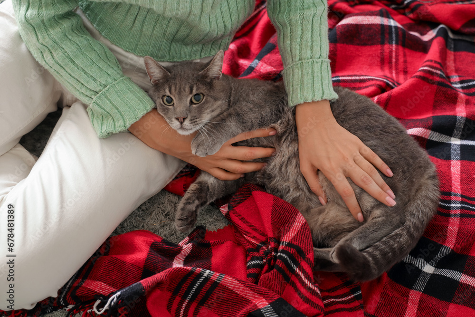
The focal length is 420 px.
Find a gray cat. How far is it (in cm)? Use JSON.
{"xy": [282, 169], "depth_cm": 59.7}
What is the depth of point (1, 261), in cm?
48.1
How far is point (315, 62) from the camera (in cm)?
56.9
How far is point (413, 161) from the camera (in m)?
0.553
